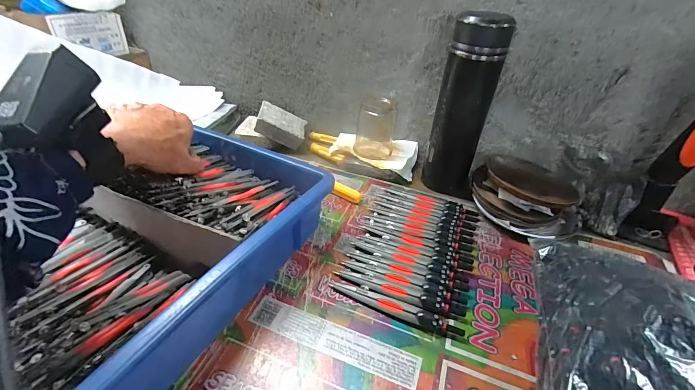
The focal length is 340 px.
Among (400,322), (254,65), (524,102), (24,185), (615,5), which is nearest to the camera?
(24,185)

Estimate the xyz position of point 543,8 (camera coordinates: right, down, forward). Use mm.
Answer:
(230, -219, 395)

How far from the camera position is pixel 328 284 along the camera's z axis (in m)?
0.34

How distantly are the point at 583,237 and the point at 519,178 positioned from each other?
10.7 cm

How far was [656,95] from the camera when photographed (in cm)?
40.5

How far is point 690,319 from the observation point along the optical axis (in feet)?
0.82

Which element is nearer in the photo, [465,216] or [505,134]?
[465,216]

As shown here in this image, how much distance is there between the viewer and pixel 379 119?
49.3cm

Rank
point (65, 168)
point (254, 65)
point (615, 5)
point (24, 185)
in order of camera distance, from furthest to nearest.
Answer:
point (254, 65) → point (615, 5) → point (65, 168) → point (24, 185)

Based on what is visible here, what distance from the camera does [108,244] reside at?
318 mm

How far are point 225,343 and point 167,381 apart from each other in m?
0.05

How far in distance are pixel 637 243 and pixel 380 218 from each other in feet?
1.09

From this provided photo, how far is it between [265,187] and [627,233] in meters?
0.47

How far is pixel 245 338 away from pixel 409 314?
0.15 metres

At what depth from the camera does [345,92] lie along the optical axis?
53.6cm

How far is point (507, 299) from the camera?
0.34m

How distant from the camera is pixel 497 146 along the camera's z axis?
502 mm

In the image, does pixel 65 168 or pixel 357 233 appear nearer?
pixel 65 168

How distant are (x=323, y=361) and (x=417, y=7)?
0.43m

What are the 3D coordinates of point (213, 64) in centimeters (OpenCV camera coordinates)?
(-23.2, -22.8, 58.7)

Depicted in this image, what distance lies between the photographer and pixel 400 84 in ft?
1.64

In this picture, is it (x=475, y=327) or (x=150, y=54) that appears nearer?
(x=475, y=327)

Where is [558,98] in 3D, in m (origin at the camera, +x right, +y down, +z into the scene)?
(0.276, -0.127, 0.442)
